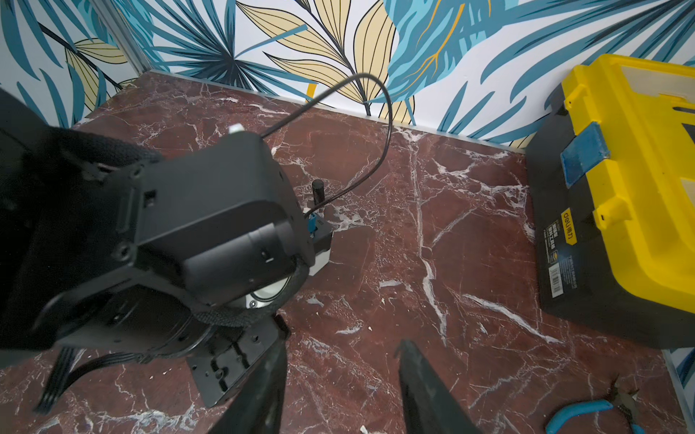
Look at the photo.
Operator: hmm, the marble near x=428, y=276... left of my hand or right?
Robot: Right.
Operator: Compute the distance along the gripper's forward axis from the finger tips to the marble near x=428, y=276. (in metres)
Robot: Approximately 0.233 metres.
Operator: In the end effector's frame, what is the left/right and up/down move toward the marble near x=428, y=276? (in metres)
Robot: Right 0.131 metres, then down 0.158 metres.
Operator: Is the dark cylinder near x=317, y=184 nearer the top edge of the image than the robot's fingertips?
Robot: Yes.
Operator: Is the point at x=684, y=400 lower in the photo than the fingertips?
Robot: Yes.
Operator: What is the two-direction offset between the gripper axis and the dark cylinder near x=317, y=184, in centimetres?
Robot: Left 4.3 centimetres, then down 5.2 centimetres.
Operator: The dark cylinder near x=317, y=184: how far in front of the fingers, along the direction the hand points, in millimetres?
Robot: Approximately 321 millimetres.
